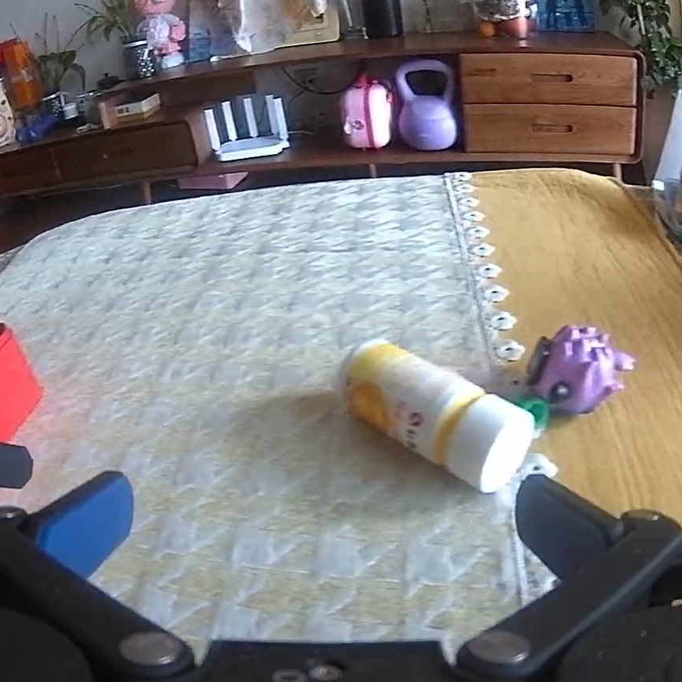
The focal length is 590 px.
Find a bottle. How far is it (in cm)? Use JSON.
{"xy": [429, 409], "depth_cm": 29.1}
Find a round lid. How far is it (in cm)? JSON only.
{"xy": [491, 437], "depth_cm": 26.7}
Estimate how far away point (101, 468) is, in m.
0.347
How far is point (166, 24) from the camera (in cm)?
181.3
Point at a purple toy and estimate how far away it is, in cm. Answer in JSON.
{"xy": [576, 366], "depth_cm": 30.2}
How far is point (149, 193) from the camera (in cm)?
199.0
